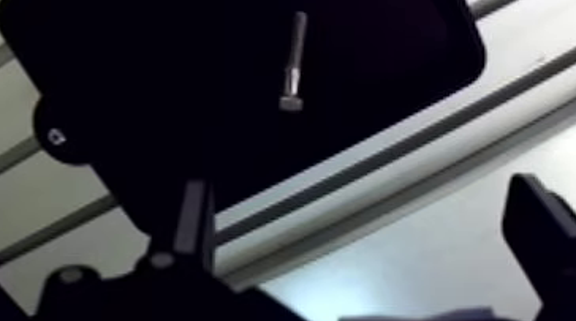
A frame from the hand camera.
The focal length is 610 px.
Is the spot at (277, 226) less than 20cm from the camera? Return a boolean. false
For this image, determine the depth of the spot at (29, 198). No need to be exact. about 32cm
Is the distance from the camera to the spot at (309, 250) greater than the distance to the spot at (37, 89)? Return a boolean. true
